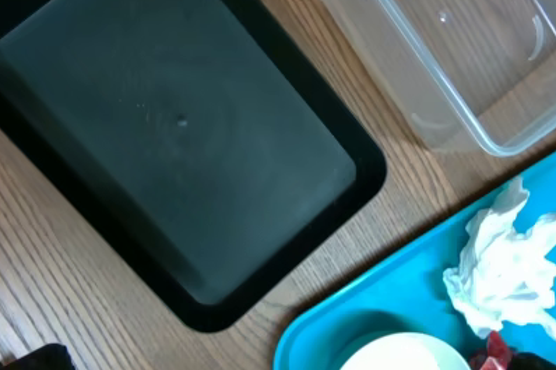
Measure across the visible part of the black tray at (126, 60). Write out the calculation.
Physical size ≈ 20.5 cm
Edges: (63, 193), (265, 9)
Apparent size = √((265 − 63)² + (193 − 9)²) = 273 px
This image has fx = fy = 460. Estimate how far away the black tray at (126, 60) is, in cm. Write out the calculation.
Distance = focal length × physical size / apparent size = 460 × 20.5 / 273 = 34.5 cm
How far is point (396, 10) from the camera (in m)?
0.269
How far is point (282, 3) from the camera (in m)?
0.355
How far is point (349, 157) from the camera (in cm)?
36.6
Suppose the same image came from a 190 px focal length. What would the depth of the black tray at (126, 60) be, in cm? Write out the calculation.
Distance = focal length × physical size / apparent size = 190 × 20.5 / 273 = 14.3 cm
